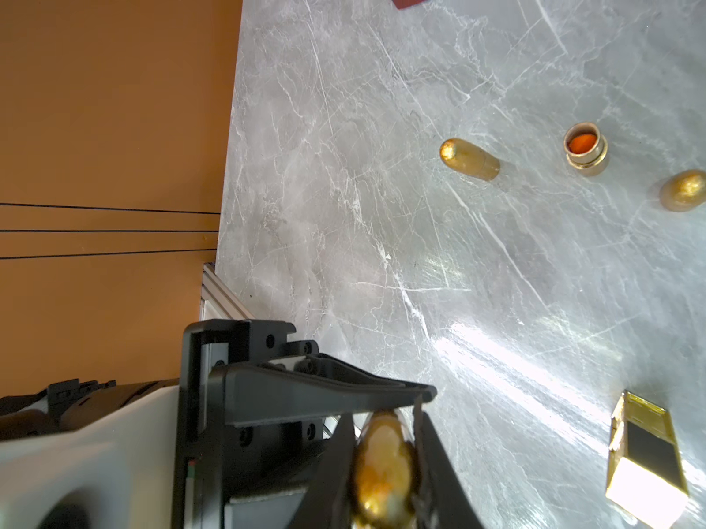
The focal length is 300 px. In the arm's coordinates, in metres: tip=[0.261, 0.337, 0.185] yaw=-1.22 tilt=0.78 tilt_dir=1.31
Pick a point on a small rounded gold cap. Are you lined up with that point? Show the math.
Small rounded gold cap: pixel (690, 188)
Spot straight below the gripper: (528, 322)
Error right in the image ~ 0.080 m
Error up in the image ~ 0.081 m
Image right, in the arm's axes = (cos(yaw), sin(yaw)) = (cos(-1.22), sin(-1.22)) = (0.344, -0.939)
Image up, in the arm's axes = (-sin(yaw), cos(yaw)) = (0.939, 0.344)
Move = error right * image right + error up * image up = 0.080 * (0.344, -0.939) + 0.081 * (0.939, 0.344) = (0.104, -0.047) m
Goal = tip + move = (0.261, 0.337) + (0.104, -0.047) = (0.365, 0.290) m
Length of the move = sqrt(0.104**2 + (-0.047)**2) = 0.114 m
Lined up (within 0.02 m)? 0.114 >= 0.02, so no
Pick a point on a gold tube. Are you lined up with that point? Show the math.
Gold tube: pixel (466, 158)
Spot straight below the gripper: (528, 322)
Error right in the image ~ -0.024 m
Error up in the image ~ 0.106 m
Image right, in the arm's axes = (cos(yaw), sin(yaw)) = (cos(-1.22), sin(-1.22)) = (0.344, -0.939)
Image up, in the arm's axes = (-sin(yaw), cos(yaw)) = (0.939, 0.344)
Move = error right * image right + error up * image up = -0.024 * (0.344, -0.939) + 0.106 * (0.939, 0.344) = (0.091, 0.059) m
Goal = tip + move = (0.261, 0.337) + (0.091, 0.059) = (0.352, 0.396) m
Length of the move = sqrt(0.091**2 + 0.059**2) = 0.108 m
Lined up (within 0.02 m)? 0.108 >= 0.02, so no
